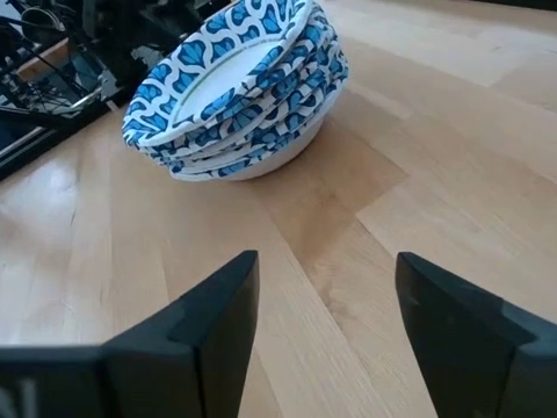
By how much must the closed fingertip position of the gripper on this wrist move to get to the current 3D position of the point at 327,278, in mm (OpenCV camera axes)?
(12, 22, 114)

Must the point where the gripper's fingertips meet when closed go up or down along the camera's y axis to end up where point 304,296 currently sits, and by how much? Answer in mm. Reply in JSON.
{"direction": "down", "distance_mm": 32}

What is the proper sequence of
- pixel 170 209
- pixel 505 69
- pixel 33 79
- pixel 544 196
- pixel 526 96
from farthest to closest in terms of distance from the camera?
pixel 33 79 → pixel 170 209 → pixel 505 69 → pixel 526 96 → pixel 544 196

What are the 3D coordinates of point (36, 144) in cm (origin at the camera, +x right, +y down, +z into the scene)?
(-38.6, -10.3, 62.2)

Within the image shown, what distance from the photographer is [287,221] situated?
270mm

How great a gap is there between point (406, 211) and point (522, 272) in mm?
72

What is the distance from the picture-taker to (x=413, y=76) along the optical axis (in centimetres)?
32.0

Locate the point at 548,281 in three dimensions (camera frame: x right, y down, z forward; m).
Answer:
(0.124, 0.033, 0.165)

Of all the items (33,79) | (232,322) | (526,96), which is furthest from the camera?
(33,79)

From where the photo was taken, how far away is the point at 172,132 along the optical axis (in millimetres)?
244

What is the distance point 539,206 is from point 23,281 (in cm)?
43.6

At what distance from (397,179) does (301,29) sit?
4.51 inches

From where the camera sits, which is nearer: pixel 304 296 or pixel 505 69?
pixel 304 296

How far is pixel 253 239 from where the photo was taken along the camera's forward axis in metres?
0.273

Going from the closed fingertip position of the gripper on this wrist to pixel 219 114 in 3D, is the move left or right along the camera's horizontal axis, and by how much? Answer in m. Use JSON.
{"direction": "left", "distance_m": 0.052}

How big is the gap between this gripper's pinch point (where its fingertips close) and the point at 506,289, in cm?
11.2

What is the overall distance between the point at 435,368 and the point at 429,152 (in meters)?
0.197

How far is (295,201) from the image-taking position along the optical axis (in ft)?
0.918

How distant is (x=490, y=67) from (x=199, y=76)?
25.4 cm

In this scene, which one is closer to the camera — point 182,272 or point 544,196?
point 544,196

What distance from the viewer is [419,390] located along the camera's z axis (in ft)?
0.526

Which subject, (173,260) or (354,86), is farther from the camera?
(354,86)

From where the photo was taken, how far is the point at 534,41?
11.01 inches

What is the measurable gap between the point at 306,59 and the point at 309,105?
28mm

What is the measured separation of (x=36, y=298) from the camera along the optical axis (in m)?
0.348

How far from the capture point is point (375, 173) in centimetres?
26.2

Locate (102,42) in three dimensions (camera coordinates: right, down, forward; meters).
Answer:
(-0.270, -0.257, 0.595)
